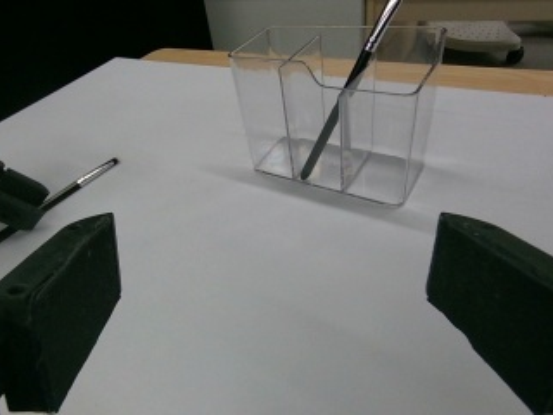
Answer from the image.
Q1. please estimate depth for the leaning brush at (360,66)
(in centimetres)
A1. Around 25.5 centimetres.

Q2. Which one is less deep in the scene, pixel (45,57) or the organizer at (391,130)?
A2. The organizer at (391,130).

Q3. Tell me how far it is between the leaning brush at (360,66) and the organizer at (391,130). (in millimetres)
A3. Around 55 millimetres.

